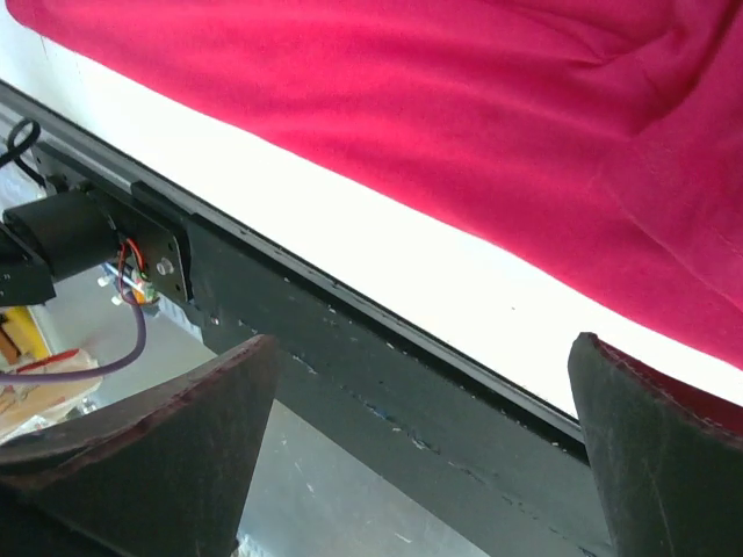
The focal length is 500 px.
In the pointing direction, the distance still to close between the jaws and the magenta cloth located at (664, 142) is 5.0 cm.
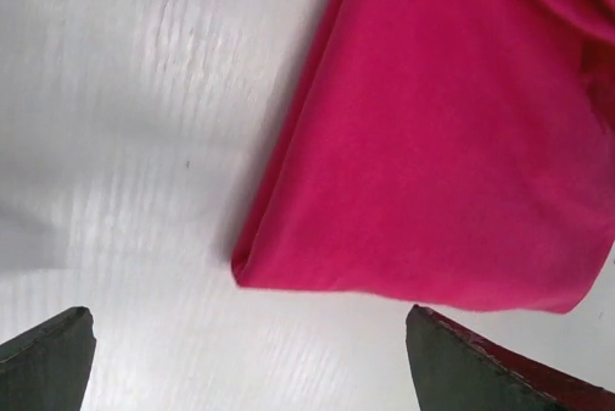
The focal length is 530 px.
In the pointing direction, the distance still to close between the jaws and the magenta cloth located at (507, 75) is 9.9 cm.
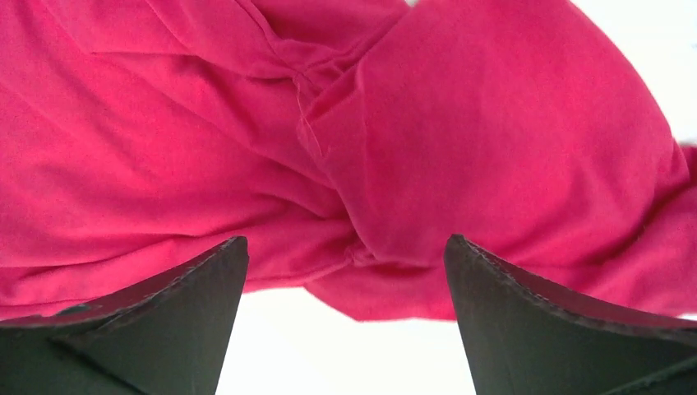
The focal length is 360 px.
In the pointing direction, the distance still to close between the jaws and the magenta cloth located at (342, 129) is 3.4 cm.
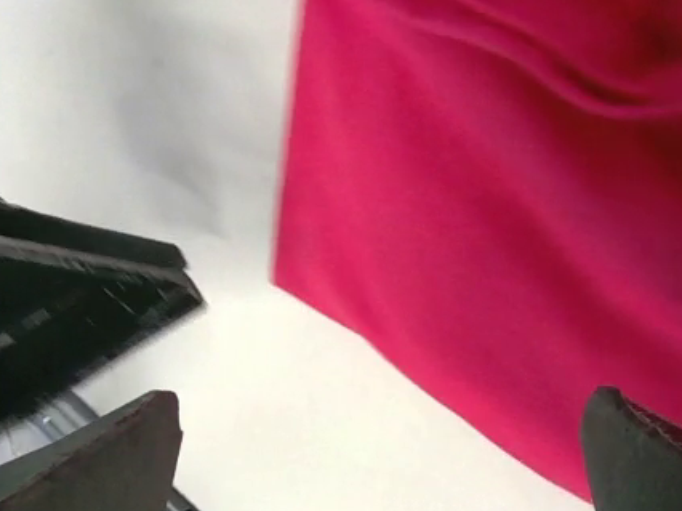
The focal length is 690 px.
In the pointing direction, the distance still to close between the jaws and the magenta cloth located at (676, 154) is 5.2 cm.
